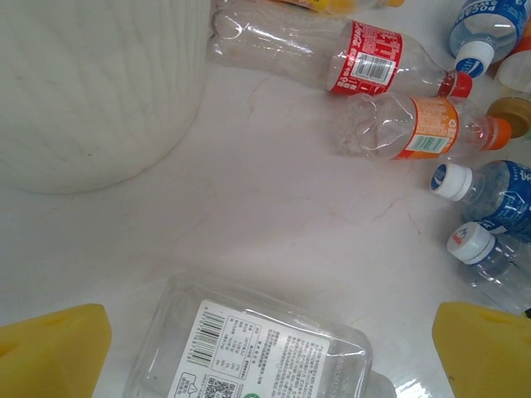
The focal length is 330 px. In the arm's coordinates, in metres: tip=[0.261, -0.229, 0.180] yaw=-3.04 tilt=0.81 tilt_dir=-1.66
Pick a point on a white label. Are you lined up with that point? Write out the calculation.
White label: at (257, 345)
Where the gripper would land if lowered vertically: (235, 317)
Gap right in the picture ~ 0.014 m
Gap up in the picture ~ -0.017 m
Picture right, in the arm's axes = (cos(yaw), sin(yaw)) = (cos(-3.04), sin(-3.04)) = (-0.995, -0.101)
Picture up, in the arm's axes = (-sin(yaw), cos(yaw)) = (0.101, -0.995)
Move = gap right * picture right + gap up * picture up = 0.014 * (-0.995, -0.101) + (-0.017) * (0.101, -0.995) = (-0.016, 0.016) m
New position = tip + move = (0.261, -0.229) + (-0.016, 0.016) = (0.245, -0.213) m
Distance to move = sqrt((-0.016)**2 + 0.016**2) = 0.023 m
Lined up (within 0.02 m)? 0.023 >= 0.02, so no
